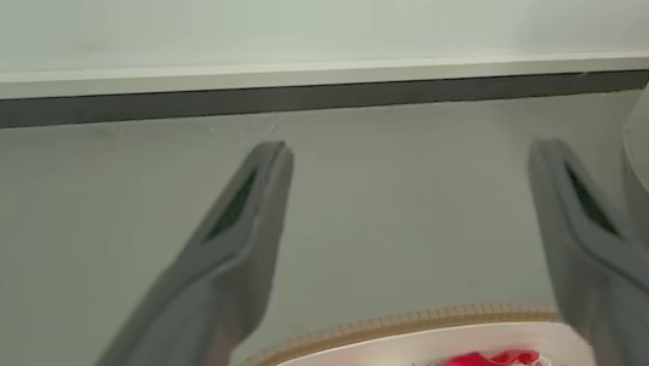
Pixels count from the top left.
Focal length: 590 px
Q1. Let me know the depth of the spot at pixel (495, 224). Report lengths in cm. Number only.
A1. 64.2

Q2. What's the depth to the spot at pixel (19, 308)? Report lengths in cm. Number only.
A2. 53.5

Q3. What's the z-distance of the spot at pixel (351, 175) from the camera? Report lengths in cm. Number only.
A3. 67.4

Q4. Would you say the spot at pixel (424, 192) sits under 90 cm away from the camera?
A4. yes

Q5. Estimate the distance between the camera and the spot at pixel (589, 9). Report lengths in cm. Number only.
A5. 70.9

